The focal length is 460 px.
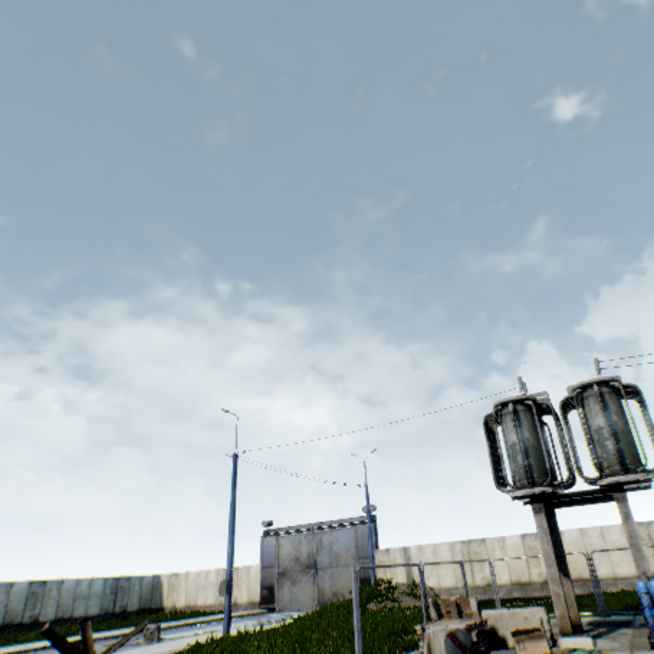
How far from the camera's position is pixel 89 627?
10207mm

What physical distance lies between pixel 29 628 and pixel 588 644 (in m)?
40.0

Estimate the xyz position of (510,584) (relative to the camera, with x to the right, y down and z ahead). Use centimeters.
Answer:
(1203, 1688, 2795)

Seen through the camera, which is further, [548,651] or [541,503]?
[541,503]

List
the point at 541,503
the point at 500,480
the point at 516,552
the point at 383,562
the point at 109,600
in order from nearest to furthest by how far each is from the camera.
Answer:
the point at 541,503 → the point at 500,480 → the point at 516,552 → the point at 383,562 → the point at 109,600

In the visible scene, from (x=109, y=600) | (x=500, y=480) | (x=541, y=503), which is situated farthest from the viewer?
(x=109, y=600)

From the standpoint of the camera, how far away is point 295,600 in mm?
35926

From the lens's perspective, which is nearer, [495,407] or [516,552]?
[495,407]

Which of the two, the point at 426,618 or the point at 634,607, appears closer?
the point at 426,618

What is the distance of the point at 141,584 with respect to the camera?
4247 centimetres

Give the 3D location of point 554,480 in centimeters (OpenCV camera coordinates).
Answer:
(694, 477, 1315)

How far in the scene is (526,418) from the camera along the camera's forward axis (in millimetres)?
13478

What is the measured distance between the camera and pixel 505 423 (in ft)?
45.3

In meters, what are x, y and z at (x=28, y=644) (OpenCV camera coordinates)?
(-15.29, 16.68, 24.33)

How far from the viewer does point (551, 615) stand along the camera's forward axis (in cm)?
1664

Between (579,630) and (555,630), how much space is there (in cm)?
129

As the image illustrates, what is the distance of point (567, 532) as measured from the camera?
2739 centimetres

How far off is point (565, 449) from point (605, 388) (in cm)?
215

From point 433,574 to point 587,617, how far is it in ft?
55.2

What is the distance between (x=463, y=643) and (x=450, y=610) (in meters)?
2.49

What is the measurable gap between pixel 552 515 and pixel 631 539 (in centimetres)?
309

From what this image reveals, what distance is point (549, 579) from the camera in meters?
11.5

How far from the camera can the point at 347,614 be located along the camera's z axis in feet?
61.0
